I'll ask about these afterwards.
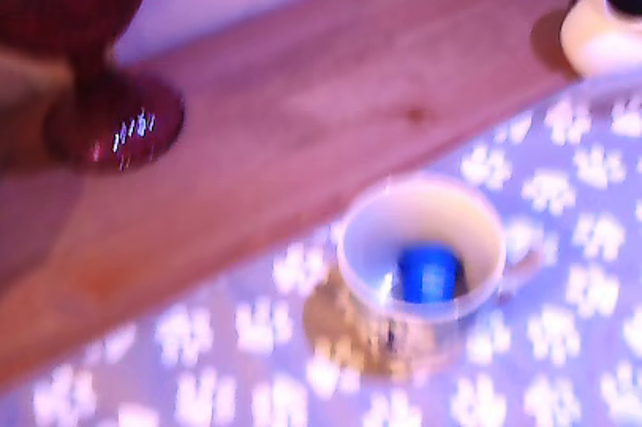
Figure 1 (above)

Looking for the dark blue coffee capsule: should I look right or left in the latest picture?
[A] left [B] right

B

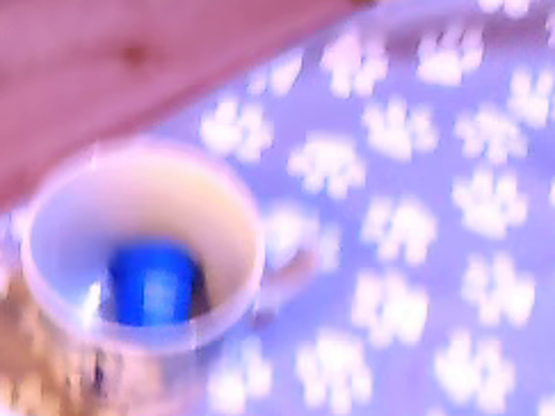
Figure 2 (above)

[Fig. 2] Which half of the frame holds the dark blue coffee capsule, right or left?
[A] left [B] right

A

